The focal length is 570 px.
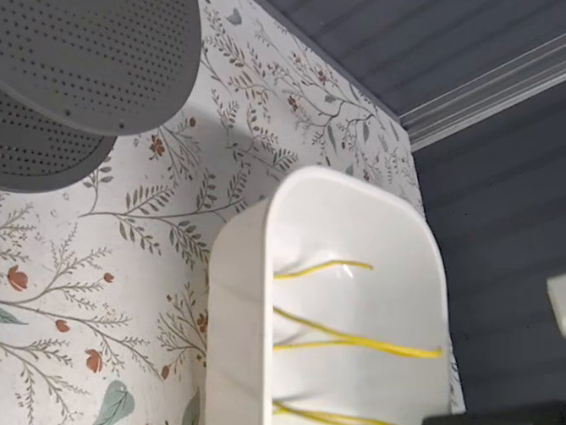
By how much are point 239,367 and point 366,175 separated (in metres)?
0.418

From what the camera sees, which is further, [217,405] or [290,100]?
[290,100]

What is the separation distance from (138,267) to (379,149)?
0.458 metres

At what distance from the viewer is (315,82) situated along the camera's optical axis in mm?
634

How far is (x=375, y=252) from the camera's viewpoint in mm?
418

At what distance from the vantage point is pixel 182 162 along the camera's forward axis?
1.302ft

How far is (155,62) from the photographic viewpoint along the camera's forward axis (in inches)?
11.52

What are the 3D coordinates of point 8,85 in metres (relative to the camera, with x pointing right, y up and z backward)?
(-0.103, 0.045, -0.209)

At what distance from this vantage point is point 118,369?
28.8 cm

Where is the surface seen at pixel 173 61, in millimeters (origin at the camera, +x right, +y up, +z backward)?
(-59, 71, -307)

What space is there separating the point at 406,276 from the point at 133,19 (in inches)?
9.43

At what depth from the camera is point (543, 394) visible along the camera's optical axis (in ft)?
2.439

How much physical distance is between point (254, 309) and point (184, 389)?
0.252ft

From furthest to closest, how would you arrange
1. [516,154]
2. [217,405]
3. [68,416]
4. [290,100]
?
[516,154] → [290,100] → [217,405] → [68,416]

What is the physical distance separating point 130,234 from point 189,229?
0.056m

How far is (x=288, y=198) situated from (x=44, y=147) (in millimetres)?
139

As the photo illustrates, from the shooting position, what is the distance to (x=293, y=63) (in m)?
0.604

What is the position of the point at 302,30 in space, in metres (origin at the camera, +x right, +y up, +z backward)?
(0.013, 0.183, -0.702)

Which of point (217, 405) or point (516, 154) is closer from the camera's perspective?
point (217, 405)

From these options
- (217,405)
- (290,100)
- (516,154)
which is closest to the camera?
(217,405)

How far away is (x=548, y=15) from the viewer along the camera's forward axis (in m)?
0.780

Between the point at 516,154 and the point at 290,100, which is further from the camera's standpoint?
the point at 516,154

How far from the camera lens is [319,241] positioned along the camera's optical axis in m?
0.403
